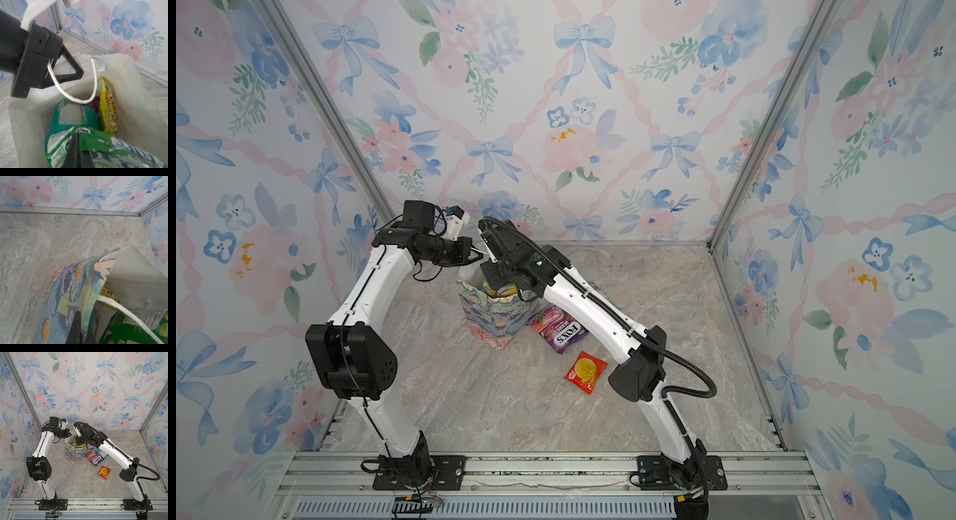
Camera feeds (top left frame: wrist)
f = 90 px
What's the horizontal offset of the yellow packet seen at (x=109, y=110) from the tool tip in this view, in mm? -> right by 66 mm
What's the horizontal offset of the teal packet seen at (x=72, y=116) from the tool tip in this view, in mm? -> left by 13 mm
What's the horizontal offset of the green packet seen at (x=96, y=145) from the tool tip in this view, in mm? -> right by 15 mm
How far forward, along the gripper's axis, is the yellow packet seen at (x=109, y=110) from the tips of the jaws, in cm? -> ~8.9 cm
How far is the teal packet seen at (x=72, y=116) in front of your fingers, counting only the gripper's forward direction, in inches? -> ~4.2 in
